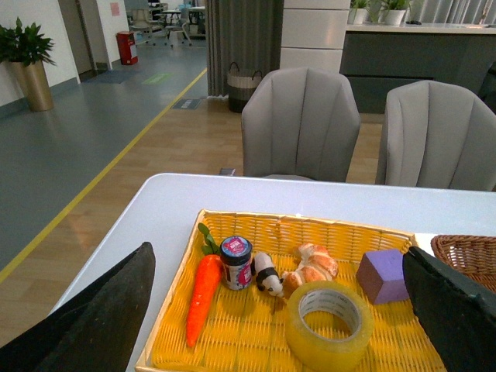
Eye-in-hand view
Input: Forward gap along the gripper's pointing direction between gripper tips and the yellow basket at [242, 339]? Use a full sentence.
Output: The forward offset of the yellow basket from the gripper's fingertips along the tool axis is 7.5 in.
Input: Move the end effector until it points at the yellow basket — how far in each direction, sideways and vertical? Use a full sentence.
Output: To face the yellow basket head-on, the hand should translate 0.6 in left and 12.8 in down.
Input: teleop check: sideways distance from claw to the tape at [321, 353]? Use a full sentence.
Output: The side offset from the fingertips to the tape works out to 3.2 in right.
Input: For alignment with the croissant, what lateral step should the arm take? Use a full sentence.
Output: Lining my fingers up with the croissant takes a sideways move of 4.0 in right.
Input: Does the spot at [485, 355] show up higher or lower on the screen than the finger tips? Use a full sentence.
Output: In the image, the spot at [485, 355] appears lower than the finger tips.
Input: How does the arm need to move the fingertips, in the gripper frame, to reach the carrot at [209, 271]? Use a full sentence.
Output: Expressed in the hand's own frame, the displacement to the carrot is 2.6 in left, 11.0 in down and 10.8 in forward.
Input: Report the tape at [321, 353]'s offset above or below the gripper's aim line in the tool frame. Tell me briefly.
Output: Go 11.3 in down.
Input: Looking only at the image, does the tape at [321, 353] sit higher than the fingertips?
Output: No.
